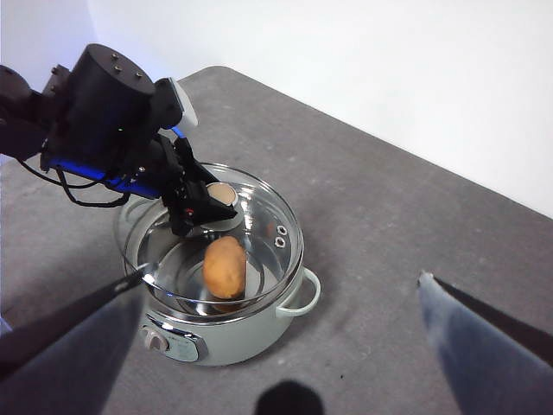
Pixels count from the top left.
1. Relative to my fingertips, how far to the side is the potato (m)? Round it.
left by 0.08 meters
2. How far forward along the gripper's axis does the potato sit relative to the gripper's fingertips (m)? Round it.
0.35 meters
